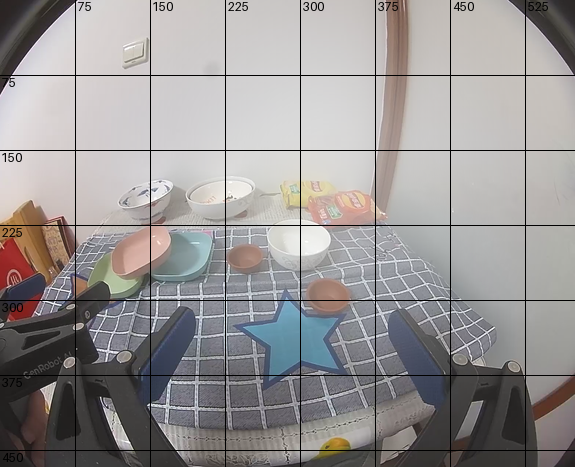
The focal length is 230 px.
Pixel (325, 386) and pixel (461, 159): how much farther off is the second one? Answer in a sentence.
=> Depth difference is 0.166 m.
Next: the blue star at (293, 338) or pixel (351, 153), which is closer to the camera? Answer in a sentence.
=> The nearer one is the blue star at (293, 338).
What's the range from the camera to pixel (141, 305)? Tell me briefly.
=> 0.331 m, roughly.
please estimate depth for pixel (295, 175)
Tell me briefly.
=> Looks like 0.731 m.
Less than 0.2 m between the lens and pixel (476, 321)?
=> No
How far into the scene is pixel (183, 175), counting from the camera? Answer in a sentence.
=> I'd estimate 0.657 m.
